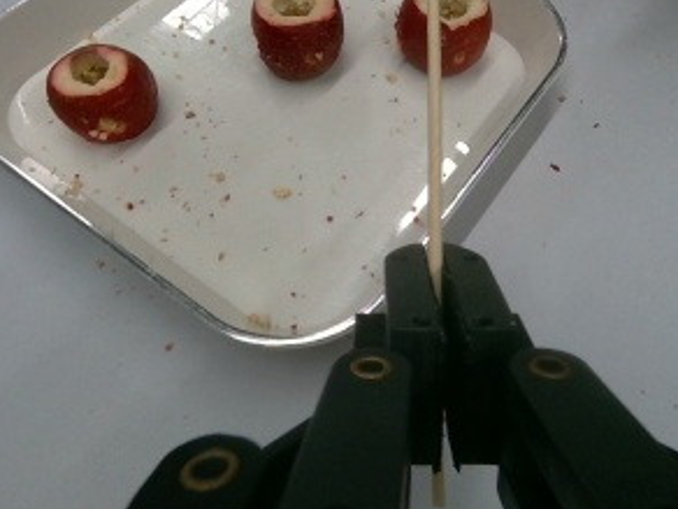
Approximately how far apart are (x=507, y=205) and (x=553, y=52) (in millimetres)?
54

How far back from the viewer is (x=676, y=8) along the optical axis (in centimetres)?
18.8

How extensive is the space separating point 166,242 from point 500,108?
0.113 meters

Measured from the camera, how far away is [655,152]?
0.518 feet

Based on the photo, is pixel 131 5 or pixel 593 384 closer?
pixel 593 384

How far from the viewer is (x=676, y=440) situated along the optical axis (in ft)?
0.390

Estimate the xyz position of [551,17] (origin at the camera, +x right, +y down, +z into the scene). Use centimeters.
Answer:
(7.0, -7.8, 16.0)

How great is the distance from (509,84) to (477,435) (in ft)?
0.443

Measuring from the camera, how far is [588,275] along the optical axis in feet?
0.458

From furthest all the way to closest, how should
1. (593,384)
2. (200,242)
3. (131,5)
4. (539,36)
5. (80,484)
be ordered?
(131,5) → (539,36) → (200,242) → (80,484) → (593,384)

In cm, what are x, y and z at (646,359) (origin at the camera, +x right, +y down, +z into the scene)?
(8.3, 2.8, 12.8)

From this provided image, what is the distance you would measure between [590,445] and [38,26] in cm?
19.5

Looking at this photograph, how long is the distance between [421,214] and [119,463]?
10.1 centimetres

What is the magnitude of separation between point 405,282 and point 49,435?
9.9cm

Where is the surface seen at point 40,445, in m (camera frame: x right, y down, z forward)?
(-0.071, 0.046, 0.125)

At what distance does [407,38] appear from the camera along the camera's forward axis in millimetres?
161

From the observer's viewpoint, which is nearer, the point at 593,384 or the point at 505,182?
the point at 593,384

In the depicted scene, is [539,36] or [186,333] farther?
[539,36]

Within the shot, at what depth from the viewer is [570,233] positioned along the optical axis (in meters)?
0.146

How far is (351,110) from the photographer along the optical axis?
0.164 m

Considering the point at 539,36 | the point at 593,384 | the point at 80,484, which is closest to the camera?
the point at 593,384

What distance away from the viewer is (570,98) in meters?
0.168

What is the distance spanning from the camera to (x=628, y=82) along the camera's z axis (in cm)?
17.1
